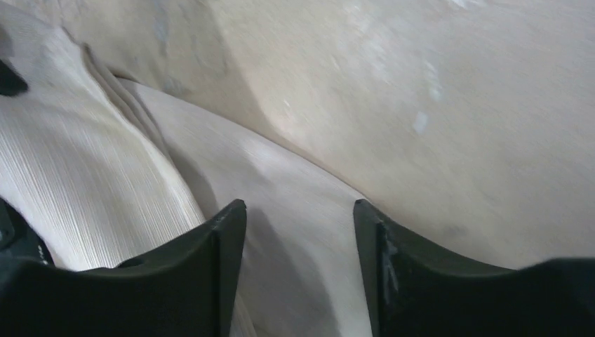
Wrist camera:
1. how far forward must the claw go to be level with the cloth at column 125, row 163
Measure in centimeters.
1.0
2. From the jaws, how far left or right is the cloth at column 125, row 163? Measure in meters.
left: 0.082
